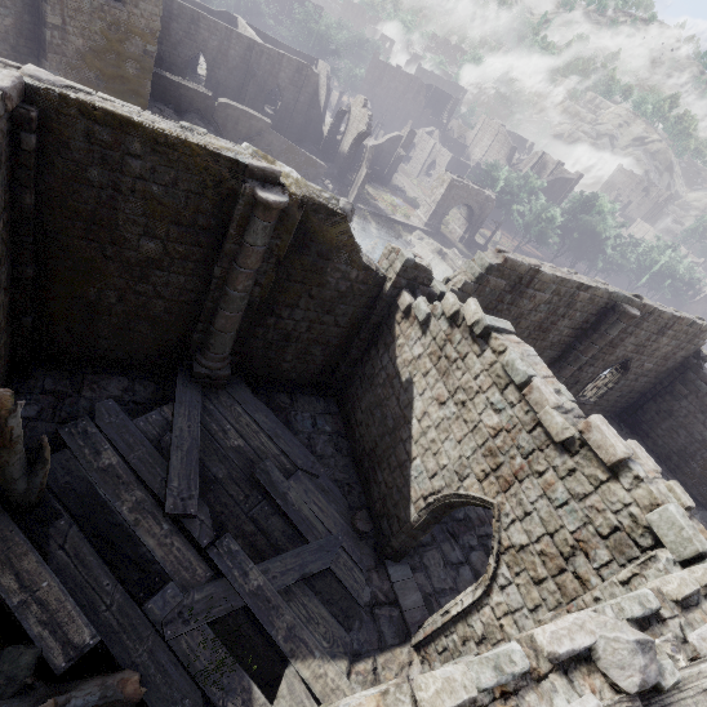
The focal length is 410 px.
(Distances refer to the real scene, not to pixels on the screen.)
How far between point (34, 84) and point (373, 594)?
1245 centimetres

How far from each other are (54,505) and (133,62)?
2966 cm

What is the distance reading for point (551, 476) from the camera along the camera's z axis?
24.0 ft

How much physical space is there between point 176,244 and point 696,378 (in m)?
25.7

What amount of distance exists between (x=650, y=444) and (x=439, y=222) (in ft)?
107

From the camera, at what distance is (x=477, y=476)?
878 cm

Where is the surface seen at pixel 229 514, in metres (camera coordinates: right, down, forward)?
(-2.87, 3.70, 9.76)

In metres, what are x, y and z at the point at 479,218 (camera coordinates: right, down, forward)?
(15.05, -16.18, 48.44)

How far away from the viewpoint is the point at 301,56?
4827 cm

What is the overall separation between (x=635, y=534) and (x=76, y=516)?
9599mm

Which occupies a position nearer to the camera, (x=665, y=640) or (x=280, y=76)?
(x=665, y=640)

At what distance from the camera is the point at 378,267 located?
1209 cm

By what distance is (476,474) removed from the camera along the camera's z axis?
882 cm

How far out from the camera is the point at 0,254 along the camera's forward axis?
7.75 metres

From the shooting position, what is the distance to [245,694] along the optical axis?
7624 millimetres

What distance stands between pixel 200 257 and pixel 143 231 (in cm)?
131

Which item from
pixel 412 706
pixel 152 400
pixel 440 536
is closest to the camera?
pixel 412 706

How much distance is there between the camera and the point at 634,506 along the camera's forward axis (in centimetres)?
607

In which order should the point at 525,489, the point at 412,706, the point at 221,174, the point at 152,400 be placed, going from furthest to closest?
1. the point at 152,400
2. the point at 221,174
3. the point at 525,489
4. the point at 412,706

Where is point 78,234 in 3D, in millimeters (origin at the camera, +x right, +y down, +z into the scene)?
(-5855, -2559, 8819)

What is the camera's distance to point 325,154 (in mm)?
46272

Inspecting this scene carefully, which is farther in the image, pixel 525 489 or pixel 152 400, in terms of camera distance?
pixel 152 400

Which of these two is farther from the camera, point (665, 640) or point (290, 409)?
point (290, 409)
